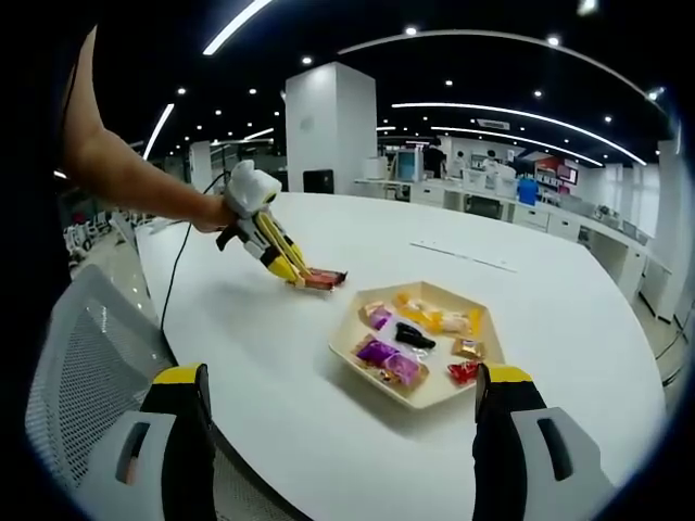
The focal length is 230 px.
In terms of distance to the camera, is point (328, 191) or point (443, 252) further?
point (328, 191)

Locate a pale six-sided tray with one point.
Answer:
(434,396)

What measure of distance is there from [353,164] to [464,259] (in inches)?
113.05

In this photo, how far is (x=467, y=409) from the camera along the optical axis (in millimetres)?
175

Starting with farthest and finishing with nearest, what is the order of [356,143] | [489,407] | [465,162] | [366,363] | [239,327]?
[465,162]
[356,143]
[239,327]
[366,363]
[489,407]

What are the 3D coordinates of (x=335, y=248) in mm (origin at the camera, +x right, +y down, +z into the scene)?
(-25, -46, 591)

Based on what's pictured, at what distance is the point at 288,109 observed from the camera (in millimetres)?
2907

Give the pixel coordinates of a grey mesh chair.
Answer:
(77, 370)

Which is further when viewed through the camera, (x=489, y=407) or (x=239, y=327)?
(x=239, y=327)

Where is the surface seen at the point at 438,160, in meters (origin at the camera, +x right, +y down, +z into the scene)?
(1.741, -1.970, 3.701)

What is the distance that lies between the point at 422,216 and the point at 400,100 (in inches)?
192.02

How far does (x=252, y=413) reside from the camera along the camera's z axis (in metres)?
0.183

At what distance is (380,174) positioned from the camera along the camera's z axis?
106.41 inches

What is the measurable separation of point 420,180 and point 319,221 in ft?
6.440

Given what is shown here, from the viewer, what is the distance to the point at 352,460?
142mm

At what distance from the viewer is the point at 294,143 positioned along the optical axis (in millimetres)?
3049

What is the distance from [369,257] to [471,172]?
2.142 metres

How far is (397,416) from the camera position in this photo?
0.183 meters

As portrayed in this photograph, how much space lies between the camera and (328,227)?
76.6 cm
